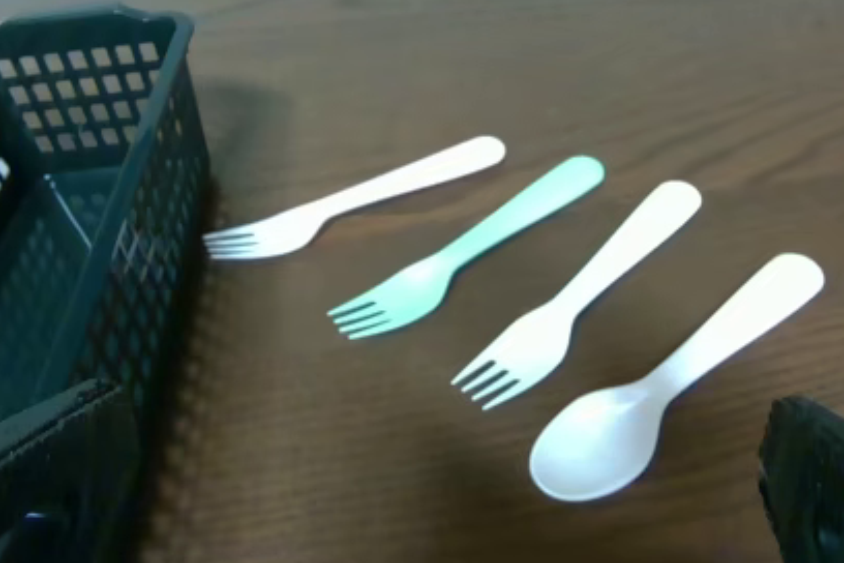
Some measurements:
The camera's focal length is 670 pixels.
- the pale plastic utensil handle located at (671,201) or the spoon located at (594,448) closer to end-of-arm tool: The spoon
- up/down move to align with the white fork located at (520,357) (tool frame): 99 millimetres down
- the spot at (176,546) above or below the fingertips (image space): Below
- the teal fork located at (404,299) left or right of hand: Left
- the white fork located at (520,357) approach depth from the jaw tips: 146 millimetres
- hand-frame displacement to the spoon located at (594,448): 53 millimetres to the right, 108 millimetres down and 107 millimetres forward
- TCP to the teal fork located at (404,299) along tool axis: 178 millimetres
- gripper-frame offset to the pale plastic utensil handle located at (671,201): 110 millimetres to the right, 67 millimetres down and 225 millimetres forward
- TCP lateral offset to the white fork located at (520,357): 30 millimetres to the right
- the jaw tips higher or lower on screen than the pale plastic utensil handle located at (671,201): Lower
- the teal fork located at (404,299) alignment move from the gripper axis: 18 millimetres to the left and 92 millimetres down
